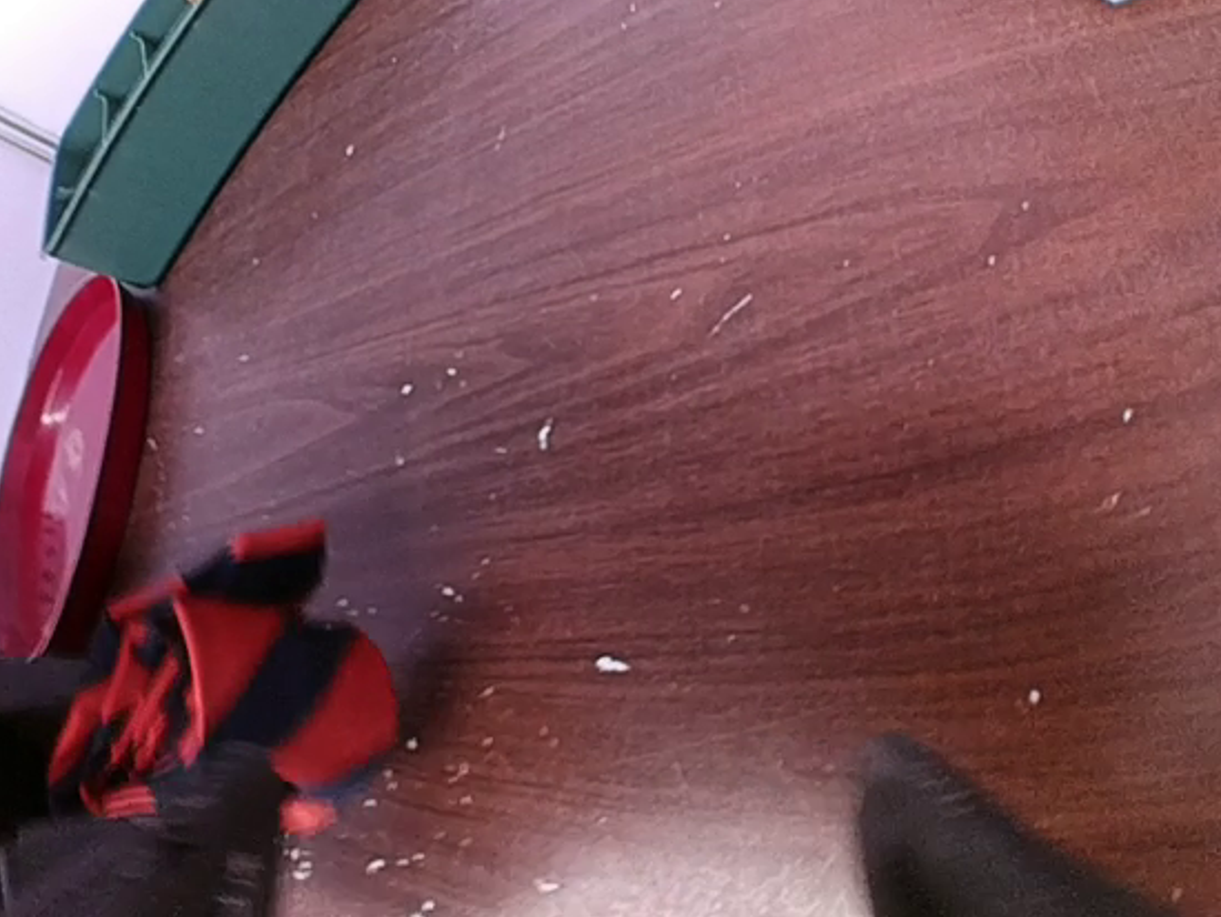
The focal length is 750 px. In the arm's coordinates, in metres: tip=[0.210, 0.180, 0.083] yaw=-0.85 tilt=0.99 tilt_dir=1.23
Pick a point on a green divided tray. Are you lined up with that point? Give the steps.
Green divided tray: pixel (194, 78)
Going straight down, the gripper lands at: (777, 743)
Gap right in the picture ~ -0.267 m
Gap up in the picture ~ 0.332 m
Picture right, in the arm's axes = (cos(yaw), sin(yaw)) = (cos(-0.85), sin(-0.85)) = (0.660, -0.751)
Picture up, in the arm's axes = (-sin(yaw), cos(yaw)) = (0.751, 0.660)
Move = gap right * picture right + gap up * picture up = -0.267 * (0.660, -0.751) + 0.332 * (0.751, 0.660) = (0.073, 0.420) m
New position = tip + move = (0.210, 0.180) + (0.073, 0.420) = (0.283, 0.600) m
Distance to move = sqrt(0.073**2 + 0.420**2) = 0.426 m
Lined up (within 0.02 m)? 0.426 >= 0.02, so no
